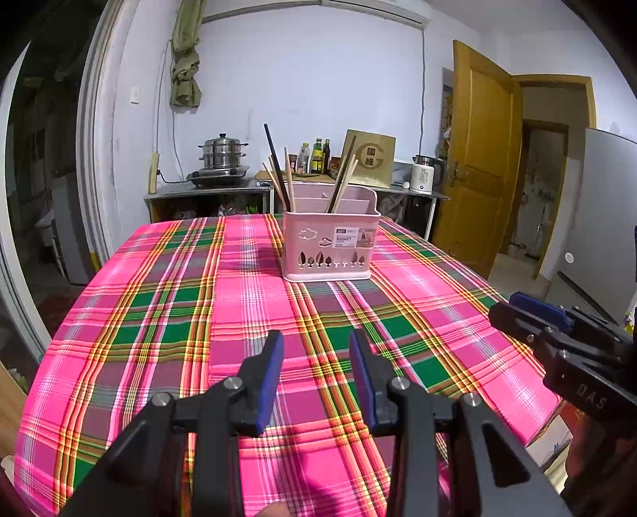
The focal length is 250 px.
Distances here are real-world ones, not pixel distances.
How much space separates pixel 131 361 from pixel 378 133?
1.883 metres

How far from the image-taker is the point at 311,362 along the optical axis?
0.242 meters

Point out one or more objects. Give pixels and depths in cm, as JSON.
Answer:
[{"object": "pink utensil basket", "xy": [330, 246], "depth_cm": 36.6}, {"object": "steamer pot", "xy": [223, 155], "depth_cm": 123.1}, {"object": "plaid tablecloth", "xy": [159, 318], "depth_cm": 27.1}]

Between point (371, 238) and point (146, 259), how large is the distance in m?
0.429

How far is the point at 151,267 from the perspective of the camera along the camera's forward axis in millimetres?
383

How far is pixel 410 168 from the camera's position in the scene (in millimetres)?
1472

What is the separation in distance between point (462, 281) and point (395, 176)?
1316 millimetres

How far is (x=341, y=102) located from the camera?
4.647ft

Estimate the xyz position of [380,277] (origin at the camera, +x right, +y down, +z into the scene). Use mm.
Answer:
(111, 8, 406)

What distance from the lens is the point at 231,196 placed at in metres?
1.313

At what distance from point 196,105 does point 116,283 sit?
5.203ft

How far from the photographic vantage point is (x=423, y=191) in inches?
52.53

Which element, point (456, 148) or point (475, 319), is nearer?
point (475, 319)

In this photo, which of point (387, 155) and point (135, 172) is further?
point (387, 155)

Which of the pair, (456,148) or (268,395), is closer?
(268,395)

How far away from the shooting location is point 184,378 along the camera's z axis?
0.660 ft

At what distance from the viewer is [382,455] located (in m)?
0.152

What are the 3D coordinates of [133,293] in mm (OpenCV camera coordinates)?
(-286, 32, 308)
